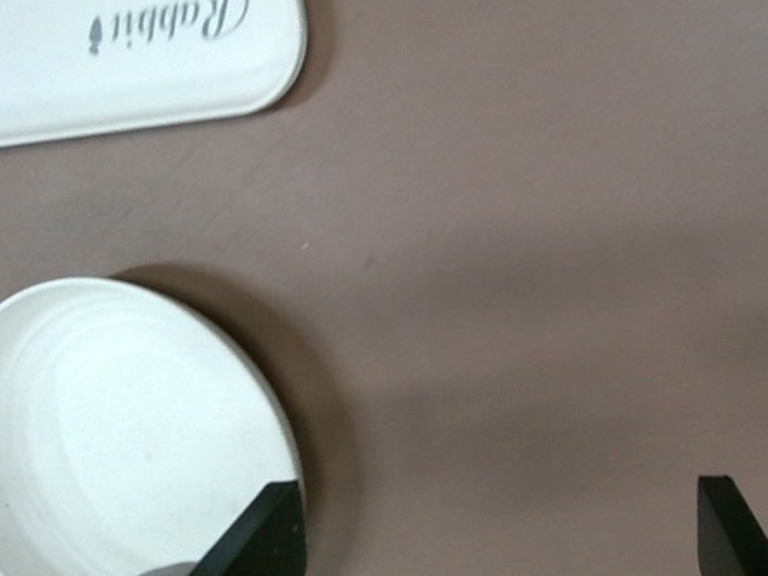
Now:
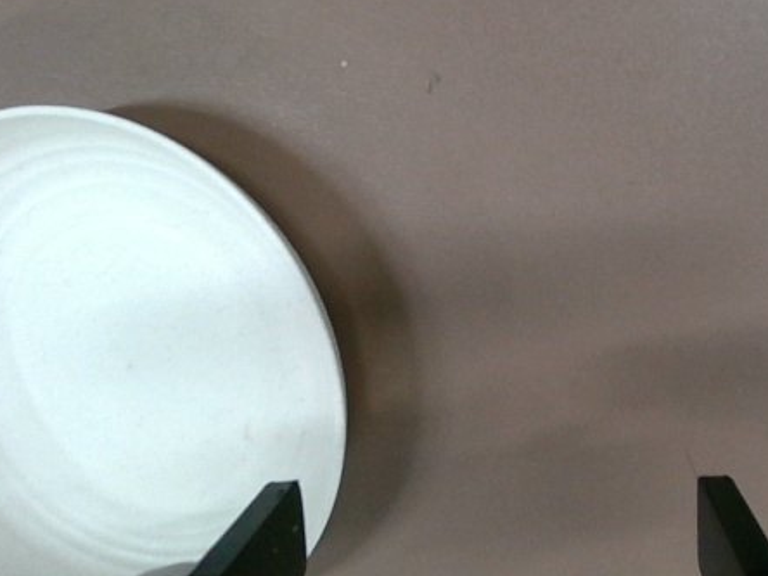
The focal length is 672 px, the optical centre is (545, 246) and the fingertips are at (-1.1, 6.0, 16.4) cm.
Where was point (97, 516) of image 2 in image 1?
[120, 566]
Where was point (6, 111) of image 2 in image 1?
[35, 287]
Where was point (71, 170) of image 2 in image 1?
[91, 318]
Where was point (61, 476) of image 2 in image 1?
[95, 535]
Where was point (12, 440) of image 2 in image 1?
[60, 507]
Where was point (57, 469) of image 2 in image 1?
[93, 530]
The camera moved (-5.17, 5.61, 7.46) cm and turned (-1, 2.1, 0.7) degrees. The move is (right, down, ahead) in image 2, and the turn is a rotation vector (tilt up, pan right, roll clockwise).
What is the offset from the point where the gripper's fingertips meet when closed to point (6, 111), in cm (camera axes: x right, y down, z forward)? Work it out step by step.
In image 1: (35, 287)
Lens distortion: small
With the camera's turn undone = (35, 287) rotated by (1, -2.1, -0.7) degrees = (-4, 283)
Shift in y = 283 - 111 = 172 px
Pixels from centre = 283 - 246 = 37 px
Depth = (focal length × move down - pixels from centre × move ahead) / shift = (672 × 5.61 - 37 × 7.46) / 172 = (3769.92 - 276.02) / 172 = 3493.9 / 172 = 20.3 cm
Right of the camera ≈ -16.5 cm
Down from the camera ≈ -4.1 cm
From the fingertips = (right, down, depth) - fingertips = (-16.5, -4.1, 20.3) - (-1.1, 6.0, 16.4) = (-15.4, -10.1, 3.9) cm
Would closing now pinch that exact spot? no
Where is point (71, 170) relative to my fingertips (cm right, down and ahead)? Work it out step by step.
In image 1: (91, 318)
Lens distortion: small
With the camera's turn undone = (91, 318) rotated by (1, -2.1, -0.7) degrees = (56, 314)
Shift in y = 314 - 170 = 144 px
Pixels from centre = 314 - 246 = 68 px
Depth = (focal length × move down - pixels from centre × move ahead) / shift = (672 × 5.61 - 68 × 7.46) / 144 = (3769.92 - 507.28) / 144 = 3262.64 / 144 = 22.7 cm
Right of the camera ≈ -16.3 cm
Down from the camera ≈ -2.6 cm
From the fingertips = (right, down, depth) - fingertips = (-16.3, -2.6, 22.7) - (-1.1, 6.0, 16.4) = (-15.2, -8.6, 6.3) cm
Would closing now pinch that exact spot? no
